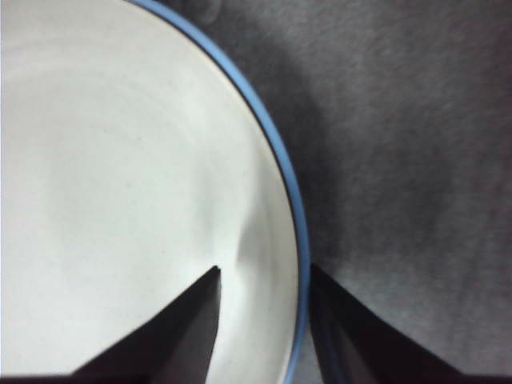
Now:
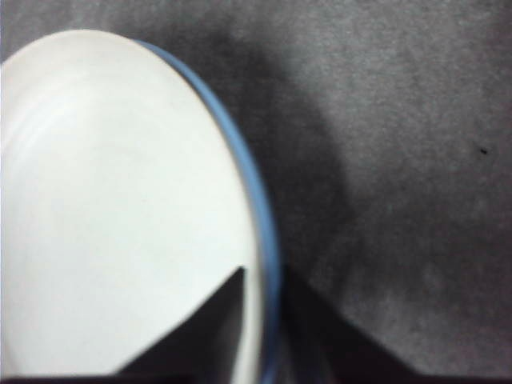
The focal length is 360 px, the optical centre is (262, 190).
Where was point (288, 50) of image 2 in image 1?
out of view
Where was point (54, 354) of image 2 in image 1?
out of view
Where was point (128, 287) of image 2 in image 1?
out of view
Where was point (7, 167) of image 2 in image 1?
out of view
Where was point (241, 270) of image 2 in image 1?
on the gripper
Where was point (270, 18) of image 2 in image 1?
out of view
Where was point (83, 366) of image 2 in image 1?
out of view
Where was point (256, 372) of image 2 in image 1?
out of view
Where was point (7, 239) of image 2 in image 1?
out of view
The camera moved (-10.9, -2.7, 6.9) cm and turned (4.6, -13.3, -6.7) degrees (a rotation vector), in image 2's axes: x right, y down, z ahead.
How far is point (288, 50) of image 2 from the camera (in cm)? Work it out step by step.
In image 1: out of view, so can't triangulate
Estimated depth ≈ 15.4 cm
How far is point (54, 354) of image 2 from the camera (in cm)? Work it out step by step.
In image 1: out of view, so can't triangulate
Estimated depth ≈ 17.3 cm
